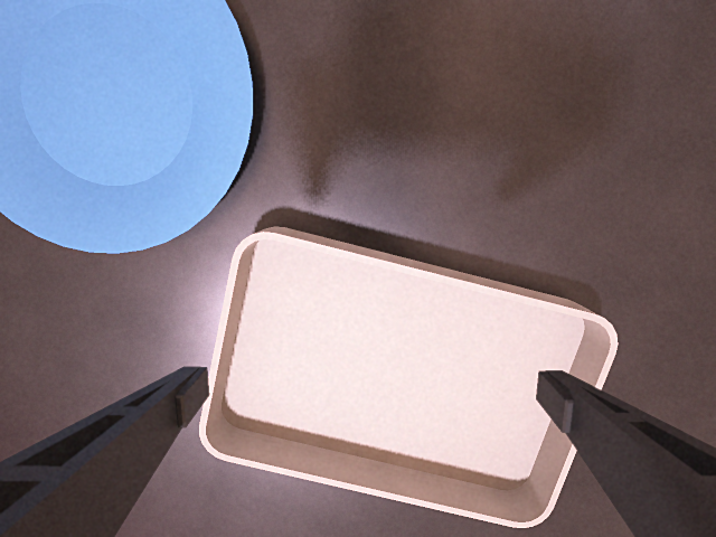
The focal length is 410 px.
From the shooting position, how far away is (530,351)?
0.771ft

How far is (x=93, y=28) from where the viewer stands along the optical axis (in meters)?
0.20

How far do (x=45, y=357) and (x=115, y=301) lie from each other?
5.8 cm

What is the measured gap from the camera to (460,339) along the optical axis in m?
0.23

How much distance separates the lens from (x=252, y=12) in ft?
0.67

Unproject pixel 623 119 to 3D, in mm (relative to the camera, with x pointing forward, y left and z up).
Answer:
(213, -138, 78)

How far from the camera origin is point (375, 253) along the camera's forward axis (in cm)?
21.6

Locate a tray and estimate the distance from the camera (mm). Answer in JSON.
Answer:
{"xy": [395, 377], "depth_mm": 239}

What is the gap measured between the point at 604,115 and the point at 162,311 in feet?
0.86

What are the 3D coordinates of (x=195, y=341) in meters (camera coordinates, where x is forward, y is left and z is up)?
(0.239, 0.095, -0.043)

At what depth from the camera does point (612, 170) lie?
218 millimetres

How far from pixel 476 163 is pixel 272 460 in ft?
0.65

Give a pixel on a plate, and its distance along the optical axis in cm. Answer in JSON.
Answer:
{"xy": [119, 118], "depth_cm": 21.1}

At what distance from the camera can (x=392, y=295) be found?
9.03 inches

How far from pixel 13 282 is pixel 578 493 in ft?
1.19

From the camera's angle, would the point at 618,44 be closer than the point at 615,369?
Yes

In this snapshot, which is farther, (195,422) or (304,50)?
(195,422)

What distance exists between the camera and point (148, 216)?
0.21 m
